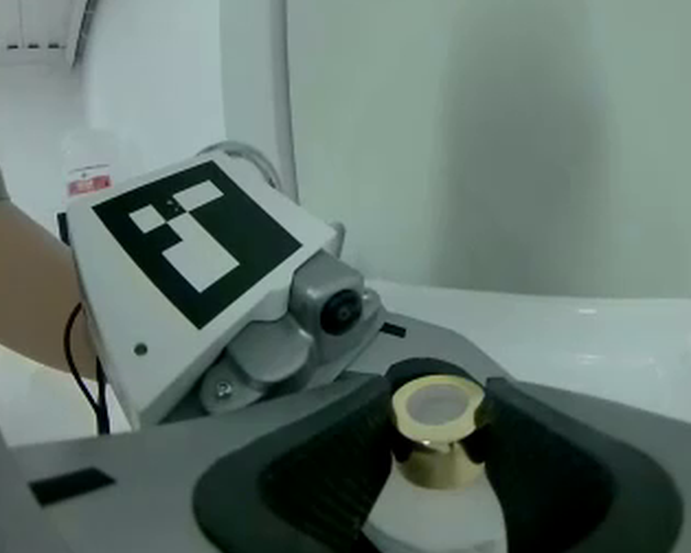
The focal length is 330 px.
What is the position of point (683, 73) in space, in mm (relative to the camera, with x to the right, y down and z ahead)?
(392, -235, 214)

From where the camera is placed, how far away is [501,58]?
1.154ft

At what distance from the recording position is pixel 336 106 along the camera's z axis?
0.578 metres

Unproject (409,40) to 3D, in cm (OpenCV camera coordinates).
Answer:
(8.4, -36.9, 43.5)

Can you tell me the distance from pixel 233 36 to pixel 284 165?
0.938ft

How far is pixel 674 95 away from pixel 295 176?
2.288ft

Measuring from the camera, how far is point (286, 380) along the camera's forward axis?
0.421ft

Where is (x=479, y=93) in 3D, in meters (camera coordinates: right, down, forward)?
(0.179, -0.257, 0.391)

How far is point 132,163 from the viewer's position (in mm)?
912

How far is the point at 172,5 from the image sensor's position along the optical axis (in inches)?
27.74

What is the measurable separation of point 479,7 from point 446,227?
1.118 ft

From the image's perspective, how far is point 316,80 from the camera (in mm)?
592

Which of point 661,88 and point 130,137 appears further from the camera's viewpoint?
point 130,137

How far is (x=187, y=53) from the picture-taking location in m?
0.671

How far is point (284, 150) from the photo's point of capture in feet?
2.261

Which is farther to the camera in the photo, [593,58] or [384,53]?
[384,53]

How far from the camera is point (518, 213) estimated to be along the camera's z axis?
16.91 inches

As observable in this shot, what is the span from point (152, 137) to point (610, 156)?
1.109m

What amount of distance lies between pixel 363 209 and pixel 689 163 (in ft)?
1.736

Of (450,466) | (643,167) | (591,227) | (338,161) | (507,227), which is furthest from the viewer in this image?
(338,161)

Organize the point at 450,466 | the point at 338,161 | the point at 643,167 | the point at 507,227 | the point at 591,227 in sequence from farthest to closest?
the point at 338,161
the point at 507,227
the point at 591,227
the point at 643,167
the point at 450,466

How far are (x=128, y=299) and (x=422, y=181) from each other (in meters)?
0.463

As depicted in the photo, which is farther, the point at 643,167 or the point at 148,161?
the point at 148,161
